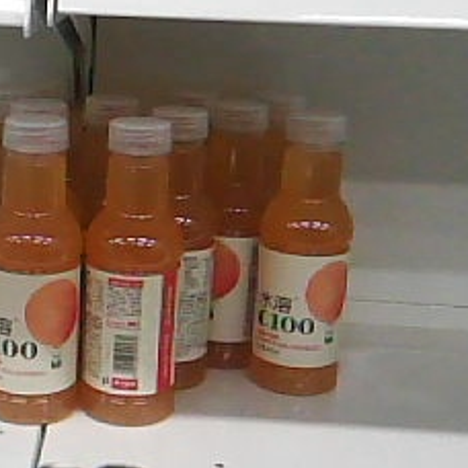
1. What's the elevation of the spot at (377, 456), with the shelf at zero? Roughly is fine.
0 centimetres
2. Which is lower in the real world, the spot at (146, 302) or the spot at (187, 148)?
the spot at (146, 302)
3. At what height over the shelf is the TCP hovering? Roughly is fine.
24 centimetres
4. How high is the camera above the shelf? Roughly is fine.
31 centimetres
